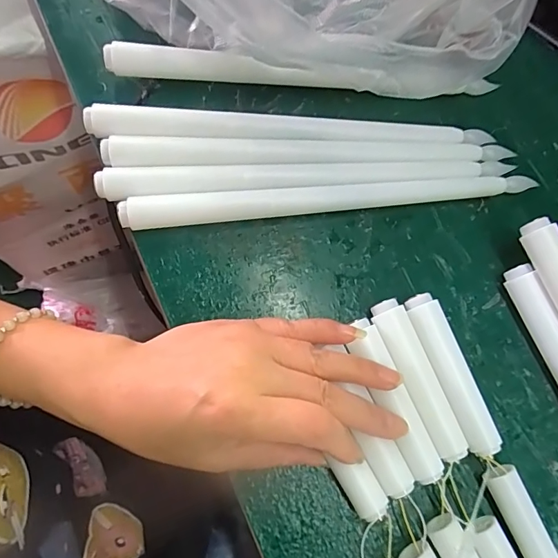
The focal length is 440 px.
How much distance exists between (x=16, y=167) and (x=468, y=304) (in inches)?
21.81

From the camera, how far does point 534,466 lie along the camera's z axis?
0.786 ft

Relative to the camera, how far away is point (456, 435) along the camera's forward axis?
0.23 metres

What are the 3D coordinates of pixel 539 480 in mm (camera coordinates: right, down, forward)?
(140, 109, 238)

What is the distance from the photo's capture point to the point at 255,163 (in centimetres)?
26.9

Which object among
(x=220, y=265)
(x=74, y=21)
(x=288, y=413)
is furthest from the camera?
(x=74, y=21)

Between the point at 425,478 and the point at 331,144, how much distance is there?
19.4 cm

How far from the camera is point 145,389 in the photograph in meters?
0.21

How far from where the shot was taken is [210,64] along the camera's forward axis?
0.935 feet

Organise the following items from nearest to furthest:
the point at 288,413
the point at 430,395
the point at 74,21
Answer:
the point at 288,413 → the point at 430,395 → the point at 74,21

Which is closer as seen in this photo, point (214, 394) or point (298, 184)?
point (214, 394)

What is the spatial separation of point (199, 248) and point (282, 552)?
170 millimetres

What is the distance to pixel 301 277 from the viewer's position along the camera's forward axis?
0.866 ft

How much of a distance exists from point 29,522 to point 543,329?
32.8cm

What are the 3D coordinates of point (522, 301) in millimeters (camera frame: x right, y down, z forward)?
(138, 13, 250)

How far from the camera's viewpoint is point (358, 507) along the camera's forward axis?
0.716 ft

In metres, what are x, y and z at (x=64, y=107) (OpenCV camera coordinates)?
(-0.241, -0.193, 0.495)

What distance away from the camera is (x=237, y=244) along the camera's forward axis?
0.883ft

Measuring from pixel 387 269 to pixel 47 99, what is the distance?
42.1cm

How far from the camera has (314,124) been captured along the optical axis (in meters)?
0.27

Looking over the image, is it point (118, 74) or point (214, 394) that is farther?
point (118, 74)

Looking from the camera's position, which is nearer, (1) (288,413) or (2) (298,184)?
(1) (288,413)

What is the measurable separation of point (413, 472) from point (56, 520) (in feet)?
0.82
